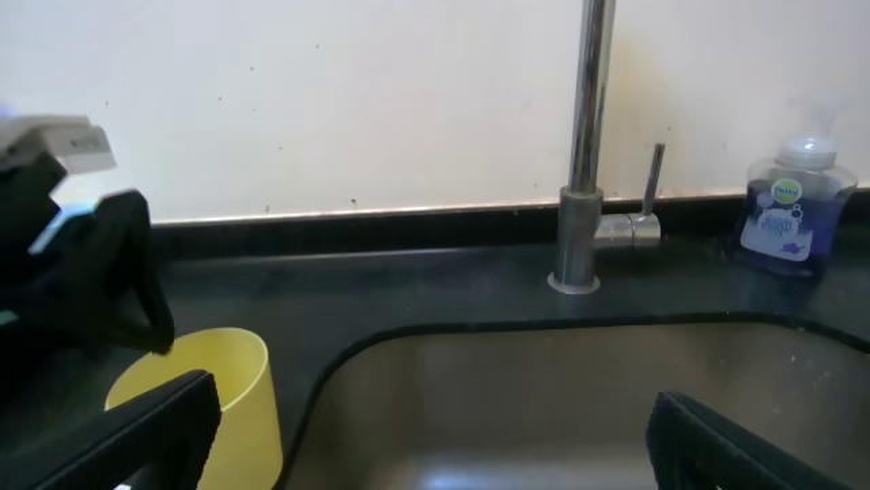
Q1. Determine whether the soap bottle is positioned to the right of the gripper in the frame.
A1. yes

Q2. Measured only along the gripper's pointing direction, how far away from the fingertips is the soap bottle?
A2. 26.7 cm or so.

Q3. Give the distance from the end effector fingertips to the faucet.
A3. The fingertips are 30.4 cm from the faucet.

